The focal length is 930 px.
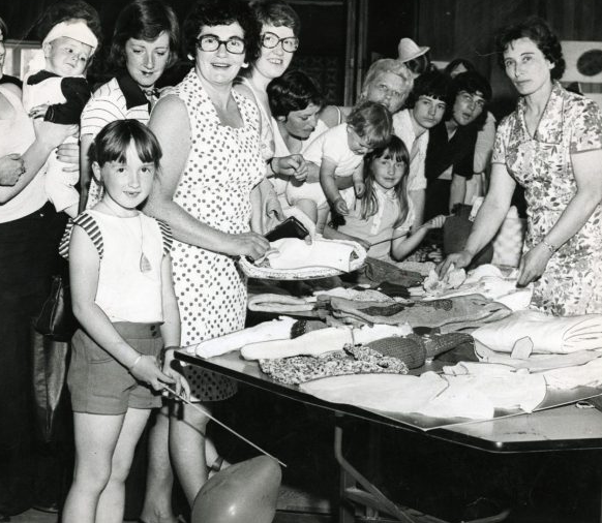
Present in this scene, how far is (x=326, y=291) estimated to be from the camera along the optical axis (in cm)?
351

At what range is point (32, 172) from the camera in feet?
12.8

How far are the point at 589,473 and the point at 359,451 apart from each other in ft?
3.79

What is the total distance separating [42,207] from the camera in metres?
3.94

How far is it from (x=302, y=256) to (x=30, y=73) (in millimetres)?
1601

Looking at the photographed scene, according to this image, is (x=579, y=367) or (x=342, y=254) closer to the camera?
(x=579, y=367)

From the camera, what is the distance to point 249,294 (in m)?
3.81

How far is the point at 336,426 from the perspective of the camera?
2853 mm

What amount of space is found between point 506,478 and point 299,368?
2171 mm

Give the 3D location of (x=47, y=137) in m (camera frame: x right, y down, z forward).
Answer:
(-1.07, -0.52, 3.94)

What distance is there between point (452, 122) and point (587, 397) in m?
3.13

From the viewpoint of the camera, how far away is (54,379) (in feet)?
11.9

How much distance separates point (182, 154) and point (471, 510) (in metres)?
2.12

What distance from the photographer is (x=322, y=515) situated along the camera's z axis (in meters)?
3.87

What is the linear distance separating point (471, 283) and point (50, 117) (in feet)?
6.22

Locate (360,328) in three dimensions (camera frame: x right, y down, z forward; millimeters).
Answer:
(183, 205, 2875)

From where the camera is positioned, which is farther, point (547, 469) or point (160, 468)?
point (547, 469)

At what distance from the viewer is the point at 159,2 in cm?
353

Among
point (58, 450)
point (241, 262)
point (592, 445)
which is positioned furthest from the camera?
point (58, 450)

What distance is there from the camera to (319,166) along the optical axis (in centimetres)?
474

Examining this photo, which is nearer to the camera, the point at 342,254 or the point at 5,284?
the point at 342,254

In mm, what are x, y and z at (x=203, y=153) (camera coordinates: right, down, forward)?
(-326, -360, 3108)

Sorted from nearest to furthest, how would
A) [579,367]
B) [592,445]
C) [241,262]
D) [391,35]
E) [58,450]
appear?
[592,445] → [579,367] → [241,262] → [58,450] → [391,35]
